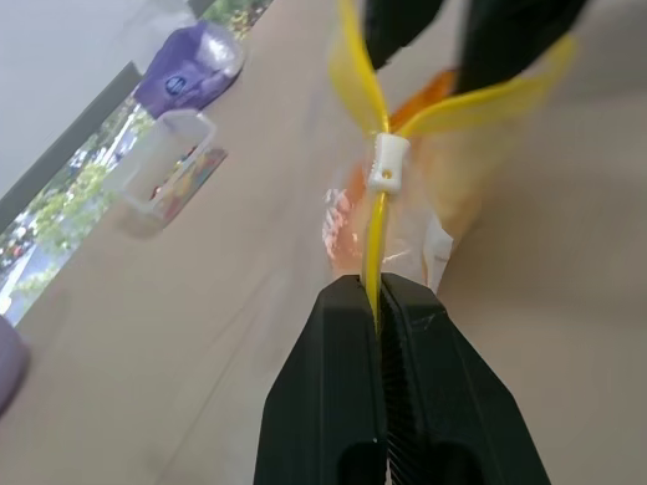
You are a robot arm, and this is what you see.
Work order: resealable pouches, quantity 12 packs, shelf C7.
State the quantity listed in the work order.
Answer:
12 packs
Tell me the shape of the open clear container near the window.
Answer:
Roughly a rectangular box
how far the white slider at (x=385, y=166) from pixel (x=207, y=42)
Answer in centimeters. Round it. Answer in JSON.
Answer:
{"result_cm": 48}
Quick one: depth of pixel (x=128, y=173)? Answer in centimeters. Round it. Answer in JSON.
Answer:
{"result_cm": 46}
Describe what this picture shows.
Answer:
A black gripper holds a yellow strip with a small white piece on it, above a pale surface with a clear bag of orange contents, while a clear container and a purple bag sit near a window.
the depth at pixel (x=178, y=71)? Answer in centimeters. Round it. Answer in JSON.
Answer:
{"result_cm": 52}
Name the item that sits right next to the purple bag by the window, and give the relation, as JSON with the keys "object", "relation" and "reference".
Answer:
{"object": "clear plastic container", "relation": "next to", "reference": "purple bag"}
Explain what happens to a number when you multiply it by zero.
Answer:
Any number multiplied by zero becomes zero.
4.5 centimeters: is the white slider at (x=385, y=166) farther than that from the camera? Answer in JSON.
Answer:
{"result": true}
